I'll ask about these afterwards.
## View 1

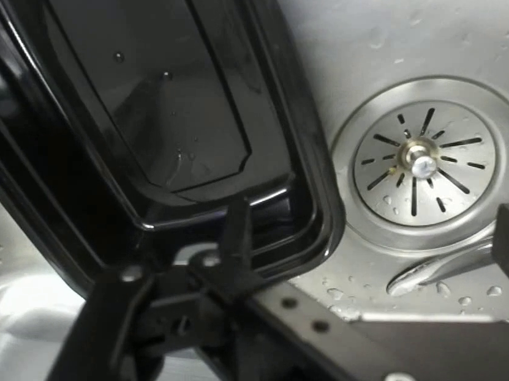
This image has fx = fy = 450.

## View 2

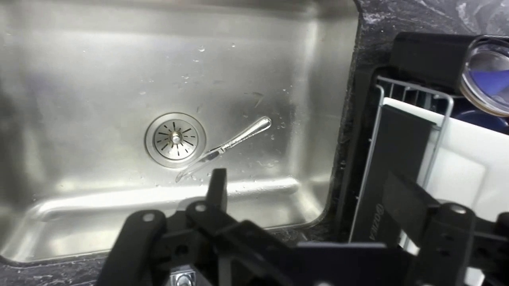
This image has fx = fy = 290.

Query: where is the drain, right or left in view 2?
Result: left
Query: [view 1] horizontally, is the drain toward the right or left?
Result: right
